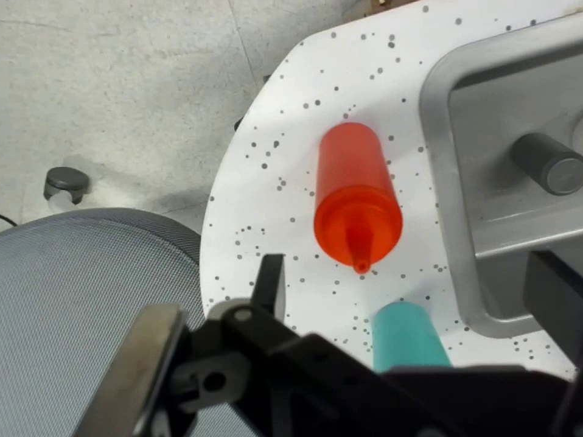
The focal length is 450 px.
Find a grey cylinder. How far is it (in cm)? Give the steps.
Pixel: (552, 164)
Endpoints: (534, 181), (564, 145)
Apparent span = √((564 − 534)² + (181 − 145)²) = 47 px
Actual span ≈ 2.7 cm
Depth = focal length × actual span / apparent span = 450 × 2.7 / 47 = 25.9 cm
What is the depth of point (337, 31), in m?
0.219
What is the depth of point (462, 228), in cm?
25.7
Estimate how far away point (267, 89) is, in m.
0.230
